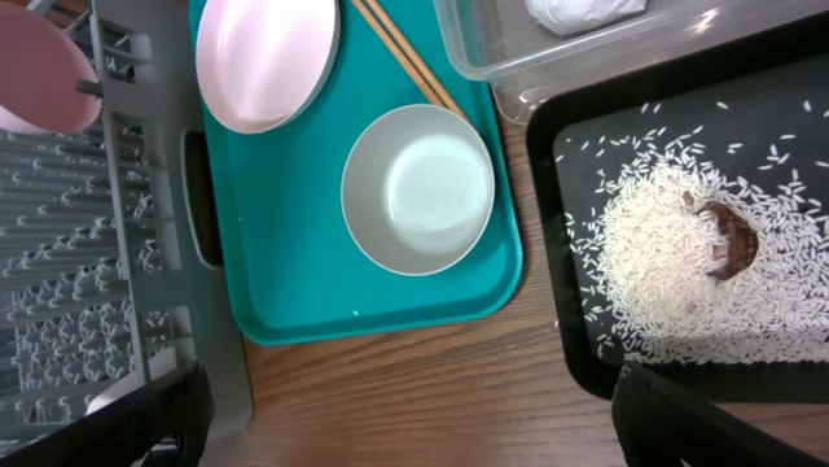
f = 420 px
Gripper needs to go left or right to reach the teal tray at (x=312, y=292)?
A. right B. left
B.
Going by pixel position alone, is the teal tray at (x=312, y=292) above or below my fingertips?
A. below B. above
B.
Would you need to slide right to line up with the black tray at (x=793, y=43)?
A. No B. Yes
B.
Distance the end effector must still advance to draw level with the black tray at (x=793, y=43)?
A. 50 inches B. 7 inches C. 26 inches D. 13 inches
B.
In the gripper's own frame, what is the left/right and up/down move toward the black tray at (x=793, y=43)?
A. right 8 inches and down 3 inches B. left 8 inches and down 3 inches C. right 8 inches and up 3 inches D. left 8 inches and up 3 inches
C.
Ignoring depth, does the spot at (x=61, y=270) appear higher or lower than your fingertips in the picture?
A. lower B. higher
B.
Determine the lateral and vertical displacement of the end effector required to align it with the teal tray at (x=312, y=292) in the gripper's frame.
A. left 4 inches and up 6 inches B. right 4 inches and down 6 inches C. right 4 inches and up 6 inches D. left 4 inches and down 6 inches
D.
